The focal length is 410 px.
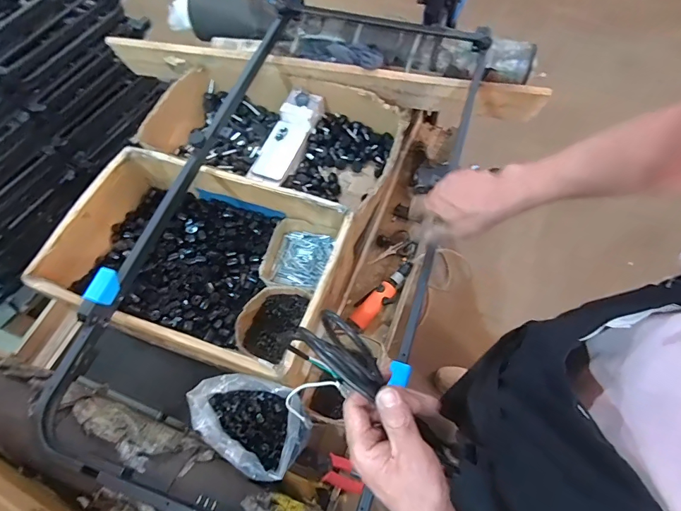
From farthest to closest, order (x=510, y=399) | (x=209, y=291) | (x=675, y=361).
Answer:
1. (x=209, y=291)
2. (x=510, y=399)
3. (x=675, y=361)

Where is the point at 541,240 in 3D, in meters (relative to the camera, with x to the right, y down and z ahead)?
(0.814, -0.060, 1.671)

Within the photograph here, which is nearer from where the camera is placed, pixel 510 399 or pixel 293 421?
pixel 510 399

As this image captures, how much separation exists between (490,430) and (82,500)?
0.56 meters

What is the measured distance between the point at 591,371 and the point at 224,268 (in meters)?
0.72

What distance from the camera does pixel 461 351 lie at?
1482 mm

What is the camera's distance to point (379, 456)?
0.38 metres

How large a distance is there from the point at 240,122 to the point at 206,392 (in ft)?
2.41

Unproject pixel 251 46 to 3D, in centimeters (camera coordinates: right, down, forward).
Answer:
(-24.1, -56.3, 111.4)

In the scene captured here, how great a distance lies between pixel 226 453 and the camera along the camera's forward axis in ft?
1.96

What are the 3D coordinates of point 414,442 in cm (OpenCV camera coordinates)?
(6.7, 16.9, 36.7)

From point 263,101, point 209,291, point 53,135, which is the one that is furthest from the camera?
point 53,135

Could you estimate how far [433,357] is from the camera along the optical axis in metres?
1.48

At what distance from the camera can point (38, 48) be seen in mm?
1278

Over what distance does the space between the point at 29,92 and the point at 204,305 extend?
1020 mm

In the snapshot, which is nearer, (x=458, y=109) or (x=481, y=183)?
(x=481, y=183)

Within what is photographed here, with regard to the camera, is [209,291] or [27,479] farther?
[209,291]

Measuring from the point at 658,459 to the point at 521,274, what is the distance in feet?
5.17

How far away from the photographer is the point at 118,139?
1553mm

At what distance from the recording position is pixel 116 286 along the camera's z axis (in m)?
0.65

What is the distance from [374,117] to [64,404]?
0.90m

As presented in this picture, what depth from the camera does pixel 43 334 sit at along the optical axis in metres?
0.91

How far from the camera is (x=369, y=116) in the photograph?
106.0cm
